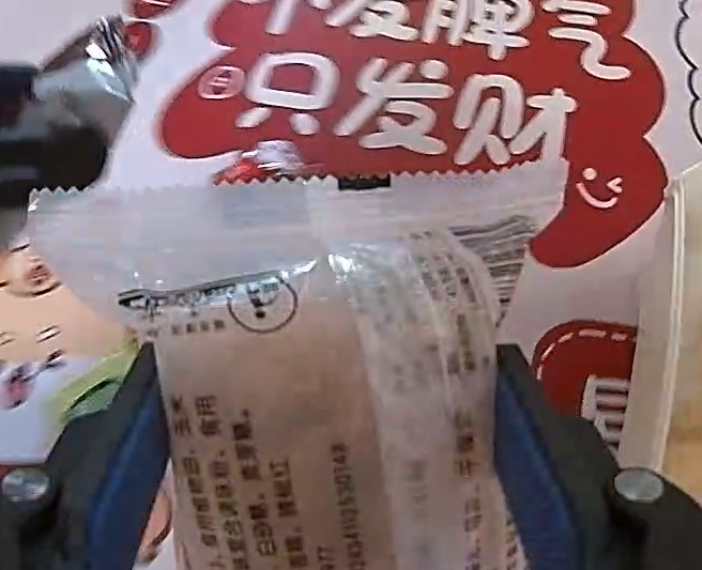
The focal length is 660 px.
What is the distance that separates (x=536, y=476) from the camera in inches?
3.36

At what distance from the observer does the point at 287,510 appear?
0.103 m

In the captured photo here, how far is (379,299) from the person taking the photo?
10.6cm

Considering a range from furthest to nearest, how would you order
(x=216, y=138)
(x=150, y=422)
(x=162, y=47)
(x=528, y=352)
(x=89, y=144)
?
(x=162, y=47) → (x=216, y=138) → (x=528, y=352) → (x=89, y=144) → (x=150, y=422)

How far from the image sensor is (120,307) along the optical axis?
11.0cm

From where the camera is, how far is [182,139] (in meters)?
0.400

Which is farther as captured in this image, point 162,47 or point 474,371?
point 162,47

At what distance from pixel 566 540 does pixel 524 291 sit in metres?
0.264

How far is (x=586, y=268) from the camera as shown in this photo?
0.329 metres

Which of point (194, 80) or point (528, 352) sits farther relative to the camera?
point (194, 80)

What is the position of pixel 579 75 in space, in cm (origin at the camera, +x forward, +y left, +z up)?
(38.7, -14.8, 13.1)

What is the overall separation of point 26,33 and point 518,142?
1.351 feet

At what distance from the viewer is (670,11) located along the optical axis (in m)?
0.404

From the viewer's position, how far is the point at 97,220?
11.3cm

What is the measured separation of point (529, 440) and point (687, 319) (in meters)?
0.254

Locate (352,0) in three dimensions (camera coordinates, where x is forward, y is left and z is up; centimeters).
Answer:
(44.1, -0.2, 20.4)

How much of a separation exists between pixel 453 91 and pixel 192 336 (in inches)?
12.98

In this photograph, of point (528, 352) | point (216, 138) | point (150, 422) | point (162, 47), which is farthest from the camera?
point (162, 47)

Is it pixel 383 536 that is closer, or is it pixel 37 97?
pixel 383 536

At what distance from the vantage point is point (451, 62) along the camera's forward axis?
1.322 ft

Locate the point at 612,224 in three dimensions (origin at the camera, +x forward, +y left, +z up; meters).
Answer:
(0.338, -0.143, 0.030)

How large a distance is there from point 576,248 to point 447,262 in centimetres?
24.6

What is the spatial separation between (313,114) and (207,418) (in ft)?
1.056
